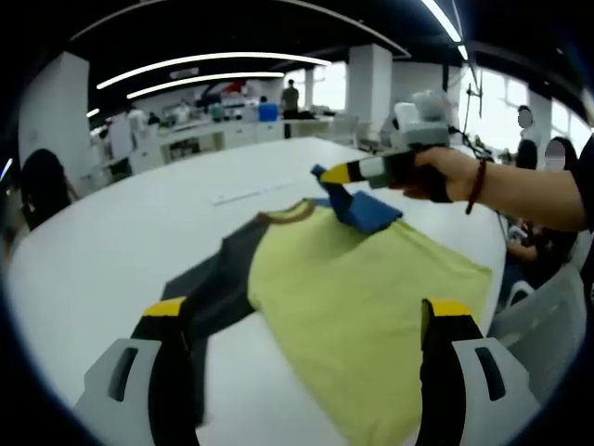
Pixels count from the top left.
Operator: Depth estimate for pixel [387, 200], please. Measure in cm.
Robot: about 48.3 cm
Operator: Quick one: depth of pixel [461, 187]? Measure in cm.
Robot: about 17.4 cm
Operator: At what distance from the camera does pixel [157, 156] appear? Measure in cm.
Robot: about 160.7 cm
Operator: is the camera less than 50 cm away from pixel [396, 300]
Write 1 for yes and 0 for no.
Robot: 1
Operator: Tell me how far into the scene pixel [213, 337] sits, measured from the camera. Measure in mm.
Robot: about 182 mm
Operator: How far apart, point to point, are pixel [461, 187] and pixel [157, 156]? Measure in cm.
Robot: about 235.8 cm
